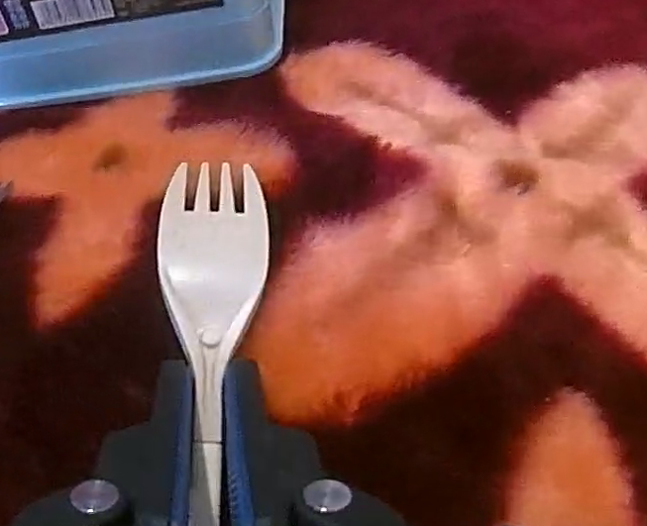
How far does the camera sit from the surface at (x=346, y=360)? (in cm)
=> 12.9 centimetres or so.
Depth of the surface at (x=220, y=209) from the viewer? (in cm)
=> Looks like 15.0 centimetres.
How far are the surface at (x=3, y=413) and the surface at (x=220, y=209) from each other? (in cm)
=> They're about 7.3 centimetres apart.
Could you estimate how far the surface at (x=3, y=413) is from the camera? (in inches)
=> Estimated at 4.8 inches.
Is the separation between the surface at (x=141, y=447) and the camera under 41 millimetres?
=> No.
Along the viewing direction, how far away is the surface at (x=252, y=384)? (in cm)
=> About 11.3 centimetres.
